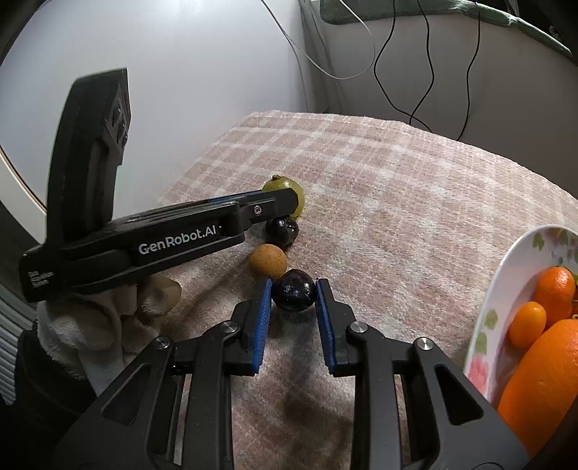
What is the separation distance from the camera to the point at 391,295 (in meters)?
0.118

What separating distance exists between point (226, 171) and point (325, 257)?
164 mm

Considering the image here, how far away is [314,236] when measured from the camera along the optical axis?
0.523ft

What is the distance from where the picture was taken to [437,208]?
142 mm

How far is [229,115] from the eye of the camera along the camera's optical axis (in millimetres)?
342

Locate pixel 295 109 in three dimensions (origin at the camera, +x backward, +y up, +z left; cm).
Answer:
(-46.5, 27.6, -1.1)

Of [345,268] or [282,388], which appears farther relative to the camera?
[345,268]

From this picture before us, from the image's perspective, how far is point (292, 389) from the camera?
9.9cm

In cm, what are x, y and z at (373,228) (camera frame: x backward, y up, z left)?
(-14.9, 0.0, -5.8)

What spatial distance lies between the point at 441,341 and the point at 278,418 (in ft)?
0.326

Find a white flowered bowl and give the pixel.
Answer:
(487, 299)

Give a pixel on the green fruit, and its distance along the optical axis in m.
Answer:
[284,183], 0.165 m

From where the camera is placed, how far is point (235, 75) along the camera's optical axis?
1.032 feet

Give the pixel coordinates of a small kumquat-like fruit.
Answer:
(527, 323)

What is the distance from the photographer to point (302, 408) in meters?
0.090

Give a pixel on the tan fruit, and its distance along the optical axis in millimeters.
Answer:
[267, 260], 136 millimeters

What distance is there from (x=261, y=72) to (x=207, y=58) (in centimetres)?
12.4

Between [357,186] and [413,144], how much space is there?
8.7 cm

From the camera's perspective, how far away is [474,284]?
0.101 meters

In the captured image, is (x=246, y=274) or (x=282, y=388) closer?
(x=282, y=388)

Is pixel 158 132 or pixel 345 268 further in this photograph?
pixel 158 132
